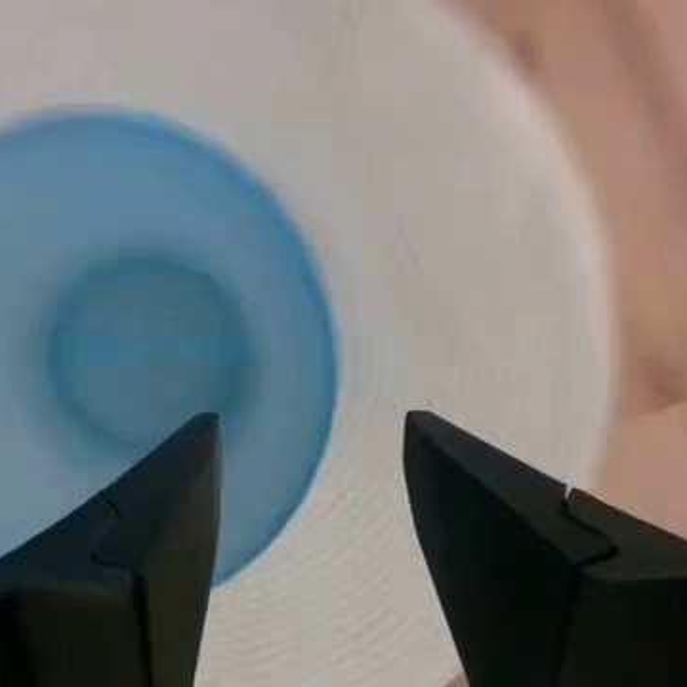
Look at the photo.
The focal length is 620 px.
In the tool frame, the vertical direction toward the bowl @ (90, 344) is down.
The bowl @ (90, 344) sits 195 millimeters from the gripper's fingertips.
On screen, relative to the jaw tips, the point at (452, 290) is higher.
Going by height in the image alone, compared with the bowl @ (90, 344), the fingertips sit lower.
